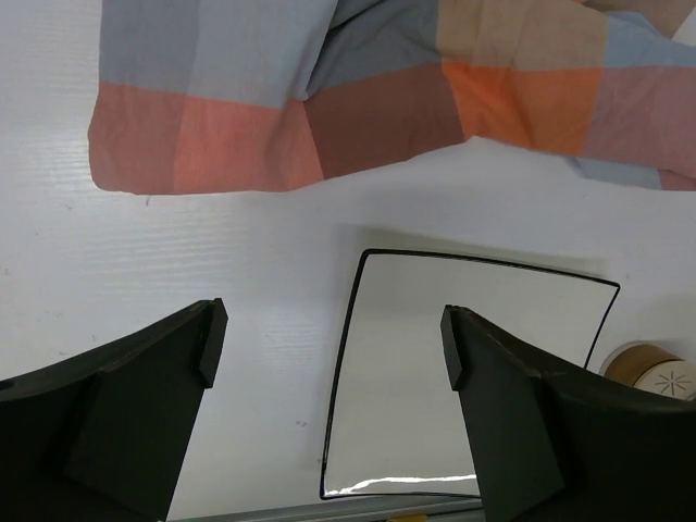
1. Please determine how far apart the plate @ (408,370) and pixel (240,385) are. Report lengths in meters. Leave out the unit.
0.138
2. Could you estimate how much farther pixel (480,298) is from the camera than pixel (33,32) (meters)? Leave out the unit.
0.085
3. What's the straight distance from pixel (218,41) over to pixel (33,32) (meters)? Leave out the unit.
0.120
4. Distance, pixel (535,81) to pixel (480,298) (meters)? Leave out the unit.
0.165
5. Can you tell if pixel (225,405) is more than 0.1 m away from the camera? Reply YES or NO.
YES
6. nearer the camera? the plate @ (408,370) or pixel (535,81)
pixel (535,81)
